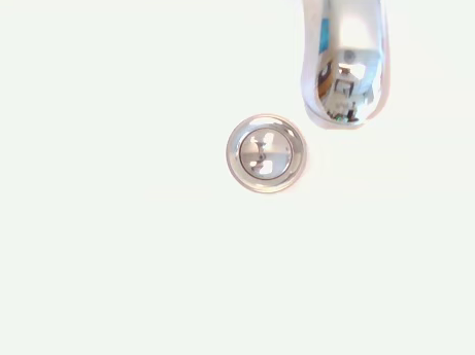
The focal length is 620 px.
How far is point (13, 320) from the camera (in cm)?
45.6
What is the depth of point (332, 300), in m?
0.45
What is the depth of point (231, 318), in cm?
44.8
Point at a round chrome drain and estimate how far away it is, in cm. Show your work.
Position in the image: (266, 153)
Edge pixels: (226, 153), (306, 153)
Apparent span = 306 - 226 = 80 px
Physical span ≈ 5.8 cm
Depth = focal length · physical span / apparent span = 620 · 5.8 / 80 = 45.0 cm
